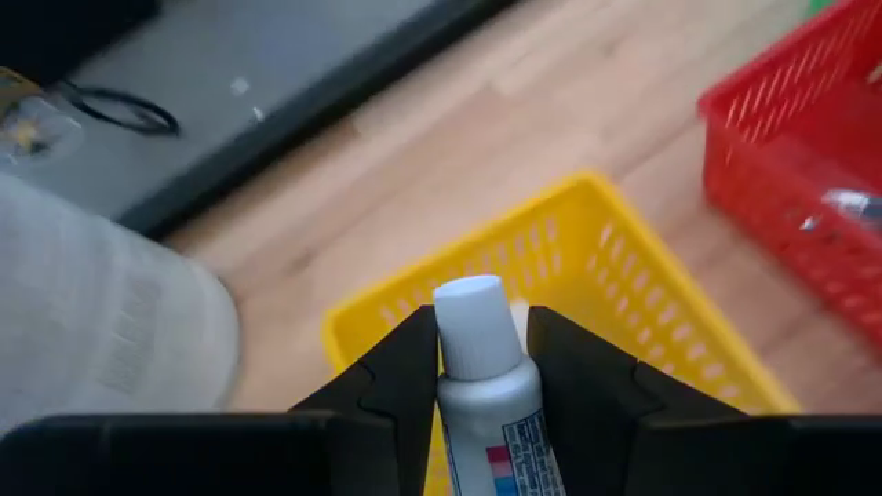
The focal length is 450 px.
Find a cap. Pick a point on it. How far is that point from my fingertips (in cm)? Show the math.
Where the fingertips would meet: at (486, 330), depth ≈ 11.0 cm
Cap: at (483, 353), depth ≈ 8.6 cm
Forward = object depth − fingertip depth = 8.6 − 11.0 = -2.4 cm
Right of the fingertips ≈ -0.3 cm
Down from the fingertips ≈ 0.0 cm
Straight-line distance = √(forward² + right² + down²) = √((-2.4)² + (-0.3)² + 0.0²) = 2.4 cm
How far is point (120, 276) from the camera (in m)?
0.171
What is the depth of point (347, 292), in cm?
21.8
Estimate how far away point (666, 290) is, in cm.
13.9
